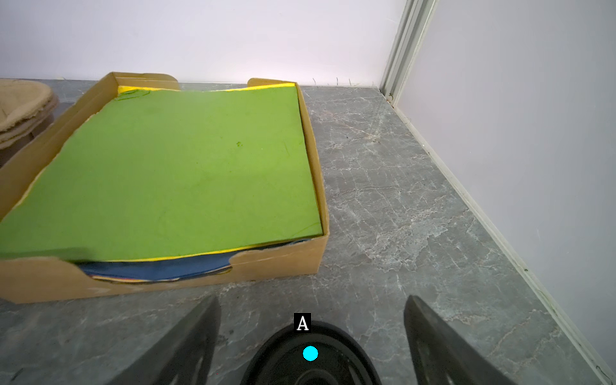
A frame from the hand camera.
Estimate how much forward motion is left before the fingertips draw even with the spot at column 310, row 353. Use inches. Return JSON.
{"result_in": 0.5}

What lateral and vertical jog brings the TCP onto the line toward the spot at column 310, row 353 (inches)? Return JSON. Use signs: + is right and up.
{"right_in": 0.0, "up_in": -2.2}

